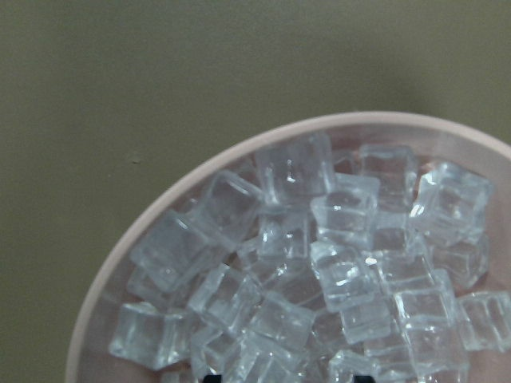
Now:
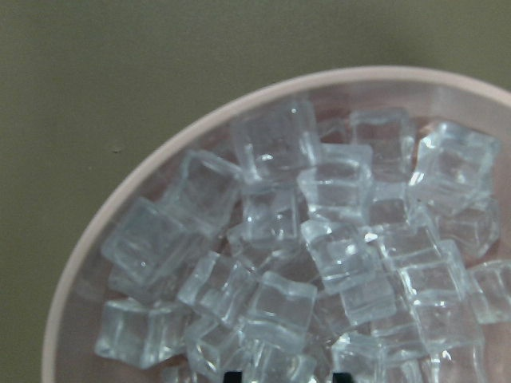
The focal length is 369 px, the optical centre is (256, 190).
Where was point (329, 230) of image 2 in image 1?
[333, 253]
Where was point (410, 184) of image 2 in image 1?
[411, 216]
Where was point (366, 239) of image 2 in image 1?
[366, 263]
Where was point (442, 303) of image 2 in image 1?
[432, 328]
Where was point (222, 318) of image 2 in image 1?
[229, 327]
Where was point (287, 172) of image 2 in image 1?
[301, 197]
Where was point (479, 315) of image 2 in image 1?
[465, 342]
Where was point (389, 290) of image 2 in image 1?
[385, 312]
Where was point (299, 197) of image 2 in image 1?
[311, 220]
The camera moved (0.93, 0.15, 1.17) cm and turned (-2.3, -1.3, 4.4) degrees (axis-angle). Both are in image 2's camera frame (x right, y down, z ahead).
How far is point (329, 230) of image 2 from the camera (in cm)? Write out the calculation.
In image 1: (333, 253)
Lens distortion: small
Without the rotation = (333, 253) rotated by (2.3, 1.3, -4.4) degrees = (345, 232)
Shift in x = 345 - 329 = 16 px
Pixels from centre = 345 - 256 = 89 px
Depth = (focal length * move right - pixels from centre * move ahead) / shift = (369 * 0.93 - 89 * 1.17) / 16 = (343.17 - 104.13) / 16 = 239.04 / 16 = 14.9 cm
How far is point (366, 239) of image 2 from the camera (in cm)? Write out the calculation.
In image 1: (366, 263)
Lens distortion: small
Without the rotation = (366, 263) rotated by (2.3, 1.3, -4.4) degrees = (379, 239)
Shift in x = 379 - 366 = 13 px
Pixels from centre = 379 - 256 = 123 px
Depth = (focal length * move right - pixels from centre * move ahead) / shift = (369 * 0.93 - 123 * 1.17) / 13 = (343.17 - 143.91) / 13 = 199.26 / 13 = 15.3 cm
